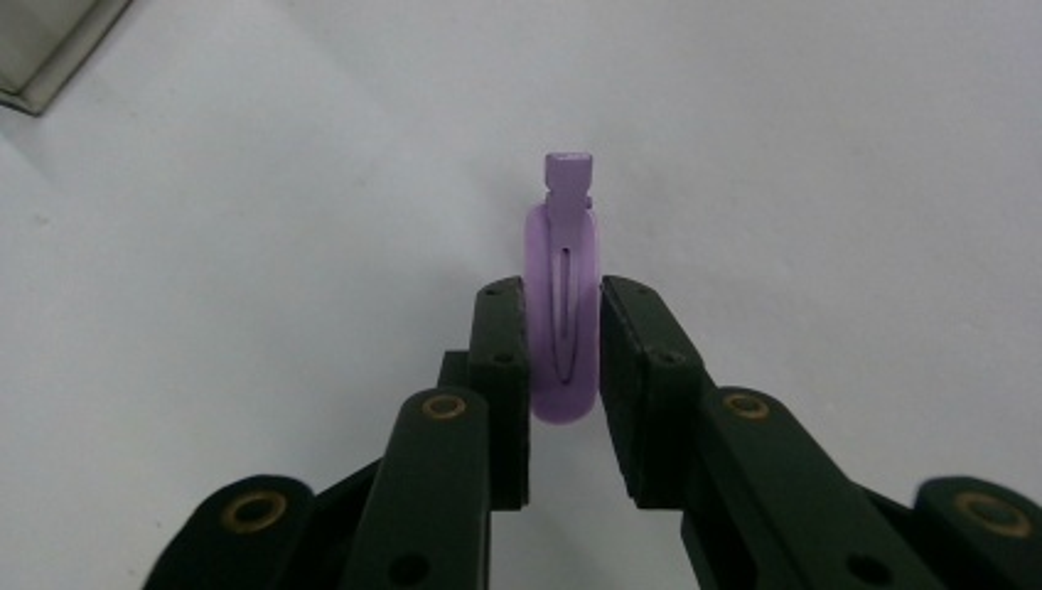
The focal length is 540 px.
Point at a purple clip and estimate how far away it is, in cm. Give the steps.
Location: (561, 271)
Edge pixels: (561, 153), (561, 421)
Apparent size = 421 - 153 = 268 px
Physical size ≈ 4.7 cm
Depth = focal length · physical size / apparent size = 540 · 4.7 / 268 = 9.5 cm
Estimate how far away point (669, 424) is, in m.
0.08
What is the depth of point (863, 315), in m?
0.12
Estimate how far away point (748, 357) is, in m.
0.13
